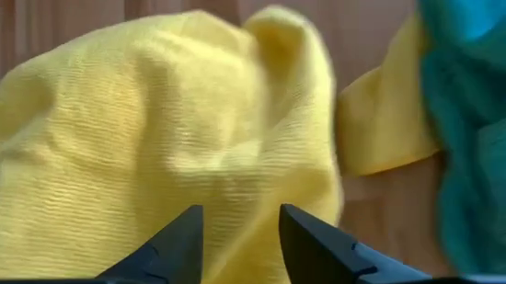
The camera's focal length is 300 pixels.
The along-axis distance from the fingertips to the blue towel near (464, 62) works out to 8 cm.
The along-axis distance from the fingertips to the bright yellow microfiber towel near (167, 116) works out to 4 cm.
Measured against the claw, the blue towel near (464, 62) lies right.
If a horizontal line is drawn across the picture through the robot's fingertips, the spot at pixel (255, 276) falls below it.
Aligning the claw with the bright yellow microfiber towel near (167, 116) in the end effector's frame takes 3 cm to the left and 3 cm up.
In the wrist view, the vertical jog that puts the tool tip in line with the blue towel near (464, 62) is 5 cm up.
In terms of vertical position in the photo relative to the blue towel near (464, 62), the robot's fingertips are further down.
